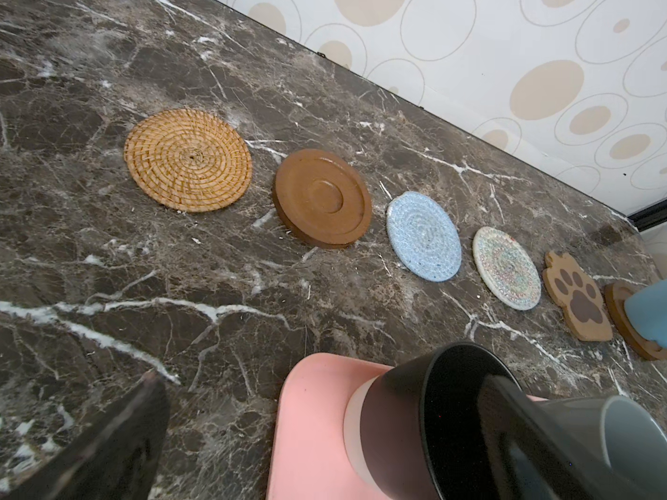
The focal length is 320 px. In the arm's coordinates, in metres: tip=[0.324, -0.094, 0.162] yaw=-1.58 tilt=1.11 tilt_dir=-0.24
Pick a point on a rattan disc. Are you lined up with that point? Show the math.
Rattan disc: pixel (185, 151)
Spot straight below the gripper: (223, 426)
Offset right in the picture ≈ -0.069 m
Offset up in the picture ≈ 0.197 m
Picture right, in the arm's axes = (cos(yaw), sin(yaw)) = (cos(-1.58), sin(-1.58)) = (-0.009, -1.000)
Picture up, in the arm's axes = (-sin(yaw), cos(yaw)) = (1.000, -0.009)
Move = offset right × picture right + offset up × picture up = -0.069 × (-0.009, -1.000) + 0.197 × (1.000, -0.009) = (0.198, 0.067) m
Goal = tip + move = (0.324, -0.094) + (0.198, 0.067) = (0.522, -0.027) m
Distance to move = √(0.198² + 0.067²) = 0.209 m
Lined up (within 0.02 m)? 0.209 ≥ 0.02, so no
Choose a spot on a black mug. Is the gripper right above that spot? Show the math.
Black mug: pixel (415, 446)
Spot straight below the gripper: (223, 426)
Offset right in the picture ≈ 0.076 m
Offset up in the picture ≈ -0.011 m
Picture right, in the arm's axes = (cos(yaw), sin(yaw)) = (cos(-1.58), sin(-1.58)) = (-0.009, -1.000)
Picture up, in the arm's axes = (-sin(yaw), cos(yaw)) = (1.000, -0.009)
Move = offset right × picture right + offset up × picture up = 0.076 × (-0.009, -1.000) + (-0.011) × (1.000, -0.009) = (-0.012, -0.076) m
Goal = tip + move = (0.324, -0.094) + (-0.012, -0.076) = (0.312, -0.170) m
Distance to move = √((-0.012)² + (-0.076)²) = 0.077 m
Lined up (within 0.02 m)? 0.077 ≥ 0.02, so no
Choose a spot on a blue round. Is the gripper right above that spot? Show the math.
Blue round: pixel (424, 239)
Spot straight below the gripper: (223, 426)
Offset right in the picture ≈ 0.196 m
Offset up in the picture ≈ 0.173 m
Picture right, in the arm's axes = (cos(yaw), sin(yaw)) = (cos(-1.58), sin(-1.58)) = (-0.009, -1.000)
Picture up, in the arm's axes = (-sin(yaw), cos(yaw)) = (1.000, -0.009)
Move = offset right × picture right + offset up × picture up = 0.196 × (-0.009, -1.000) + 0.173 × (1.000, -0.009) = (0.171, -0.198) m
Goal = tip + move = (0.324, -0.094) + (0.171, -0.198) = (0.495, -0.292) m
Distance to move = √(0.171² + (-0.198)²) = 0.262 m
Lined up (within 0.02 m)? 0.262 ≥ 0.02, so no
